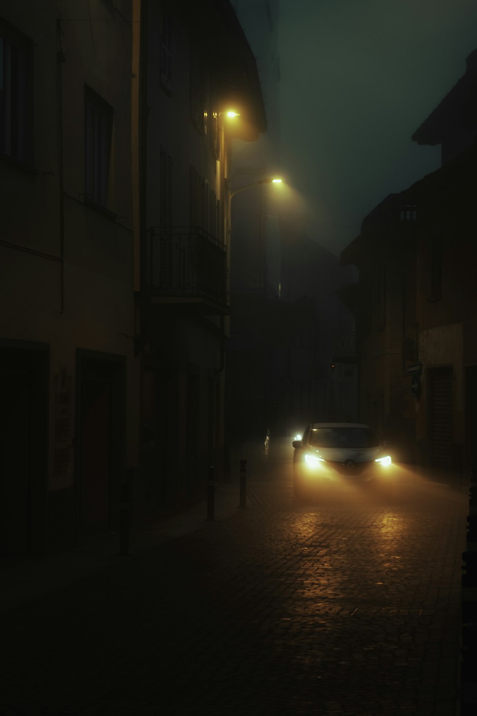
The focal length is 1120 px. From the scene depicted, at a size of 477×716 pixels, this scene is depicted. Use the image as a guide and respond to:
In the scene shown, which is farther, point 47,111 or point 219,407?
point 219,407

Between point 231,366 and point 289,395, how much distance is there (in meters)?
13.9

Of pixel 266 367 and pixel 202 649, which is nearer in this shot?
pixel 202 649

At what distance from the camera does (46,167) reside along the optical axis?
44.8ft

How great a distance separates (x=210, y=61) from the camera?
25620 mm

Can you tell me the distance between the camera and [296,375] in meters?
72.0

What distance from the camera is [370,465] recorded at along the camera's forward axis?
20.9 metres

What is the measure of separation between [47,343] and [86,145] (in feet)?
11.4

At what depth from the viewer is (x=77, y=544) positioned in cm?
1458

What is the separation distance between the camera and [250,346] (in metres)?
54.6

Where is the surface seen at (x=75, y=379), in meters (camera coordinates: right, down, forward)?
(-2.13, 0.28, 14.68)

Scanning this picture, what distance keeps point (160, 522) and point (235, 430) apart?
3357 centimetres

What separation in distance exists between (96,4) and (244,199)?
46012mm

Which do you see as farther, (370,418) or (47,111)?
(370,418)

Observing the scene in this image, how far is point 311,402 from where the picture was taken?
7775 centimetres

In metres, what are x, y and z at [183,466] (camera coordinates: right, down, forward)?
(-1.11, 2.19, 22.80)

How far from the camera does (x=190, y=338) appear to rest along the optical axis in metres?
23.4

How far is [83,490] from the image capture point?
16.4 meters

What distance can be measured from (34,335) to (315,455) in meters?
8.96

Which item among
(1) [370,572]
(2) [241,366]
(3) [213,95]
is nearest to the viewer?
(1) [370,572]

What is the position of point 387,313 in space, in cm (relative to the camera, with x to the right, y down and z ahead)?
(503, -149, 3783)

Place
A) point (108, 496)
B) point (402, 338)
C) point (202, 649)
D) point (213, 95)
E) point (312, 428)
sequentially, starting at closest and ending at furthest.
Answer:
point (202, 649), point (108, 496), point (312, 428), point (213, 95), point (402, 338)

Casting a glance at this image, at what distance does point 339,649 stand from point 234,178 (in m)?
54.9
